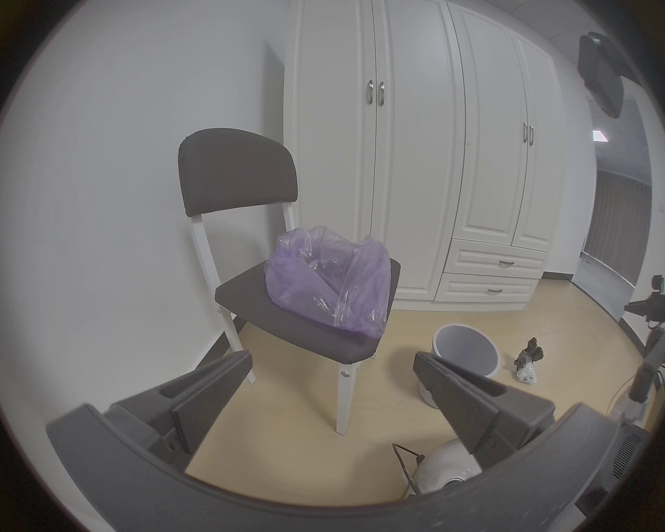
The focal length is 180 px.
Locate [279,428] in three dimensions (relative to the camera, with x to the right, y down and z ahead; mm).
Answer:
(-165, 506, 430)

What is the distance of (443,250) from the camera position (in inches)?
31.19

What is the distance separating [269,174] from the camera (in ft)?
1.526

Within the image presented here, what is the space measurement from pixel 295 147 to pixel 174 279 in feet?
2.272

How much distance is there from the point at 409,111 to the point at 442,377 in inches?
35.02

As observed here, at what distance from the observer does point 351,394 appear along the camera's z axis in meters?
0.308

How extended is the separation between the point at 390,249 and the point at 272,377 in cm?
75.3

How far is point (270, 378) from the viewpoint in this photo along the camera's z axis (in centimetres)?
59.4

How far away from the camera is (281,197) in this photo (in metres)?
0.533

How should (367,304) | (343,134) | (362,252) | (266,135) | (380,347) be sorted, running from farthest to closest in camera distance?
(266,135) > (380,347) > (343,134) > (362,252) > (367,304)

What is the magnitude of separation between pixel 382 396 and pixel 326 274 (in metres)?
0.506

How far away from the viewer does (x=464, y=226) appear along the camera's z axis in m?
0.726

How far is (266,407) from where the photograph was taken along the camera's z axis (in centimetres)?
49.0

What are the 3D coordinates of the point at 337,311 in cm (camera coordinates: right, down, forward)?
(0.8, 6.2, 24.2)

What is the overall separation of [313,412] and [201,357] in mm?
464

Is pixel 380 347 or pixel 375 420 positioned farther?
pixel 380 347

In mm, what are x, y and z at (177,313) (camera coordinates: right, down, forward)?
(-504, 151, 461)

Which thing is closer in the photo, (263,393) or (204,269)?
(204,269)

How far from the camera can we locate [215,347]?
2.058ft

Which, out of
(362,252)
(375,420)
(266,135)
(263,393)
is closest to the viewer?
(362,252)

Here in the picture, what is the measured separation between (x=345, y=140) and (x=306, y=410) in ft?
3.350

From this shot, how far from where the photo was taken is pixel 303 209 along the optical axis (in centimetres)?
79.9

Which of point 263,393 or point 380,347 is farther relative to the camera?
point 380,347
